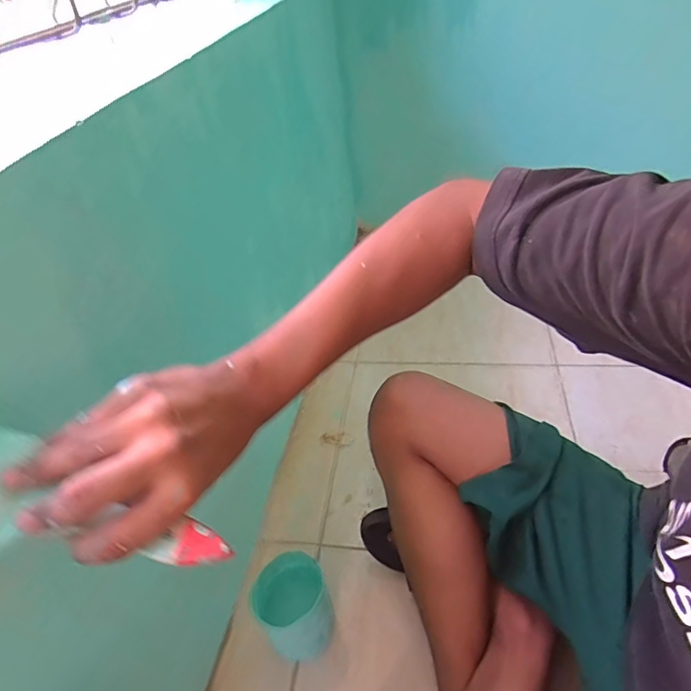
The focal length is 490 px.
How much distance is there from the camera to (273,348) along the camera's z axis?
0.330m

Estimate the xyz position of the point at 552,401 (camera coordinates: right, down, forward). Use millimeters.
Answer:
(373, 101, 885)

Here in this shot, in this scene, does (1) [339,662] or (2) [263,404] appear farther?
(1) [339,662]

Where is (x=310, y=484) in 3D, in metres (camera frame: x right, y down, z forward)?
(-0.060, 0.239, 0.844)

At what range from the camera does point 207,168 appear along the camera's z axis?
1.962 feet

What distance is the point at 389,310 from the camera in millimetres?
368

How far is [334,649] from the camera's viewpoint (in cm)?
64.6

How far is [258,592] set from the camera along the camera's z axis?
56.1 centimetres

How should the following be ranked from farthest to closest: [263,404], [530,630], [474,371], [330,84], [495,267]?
[330,84], [474,371], [530,630], [495,267], [263,404]

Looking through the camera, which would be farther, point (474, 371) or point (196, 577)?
point (474, 371)

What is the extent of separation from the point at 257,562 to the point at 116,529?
51.8 cm

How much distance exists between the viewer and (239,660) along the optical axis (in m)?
0.627

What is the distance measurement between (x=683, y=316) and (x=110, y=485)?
0.297 meters

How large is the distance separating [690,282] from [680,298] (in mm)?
11

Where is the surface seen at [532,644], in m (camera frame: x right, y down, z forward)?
(0.201, 0.321, 0.528)

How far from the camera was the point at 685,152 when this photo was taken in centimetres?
87.6

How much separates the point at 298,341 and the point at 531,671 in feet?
1.450

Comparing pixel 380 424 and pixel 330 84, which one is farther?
pixel 330 84

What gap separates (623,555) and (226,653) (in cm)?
48.9

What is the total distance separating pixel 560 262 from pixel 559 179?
0.066 meters

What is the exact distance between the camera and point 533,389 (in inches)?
35.86

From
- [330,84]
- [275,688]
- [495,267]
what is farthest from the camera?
[330,84]

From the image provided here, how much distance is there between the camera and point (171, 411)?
26.5 cm
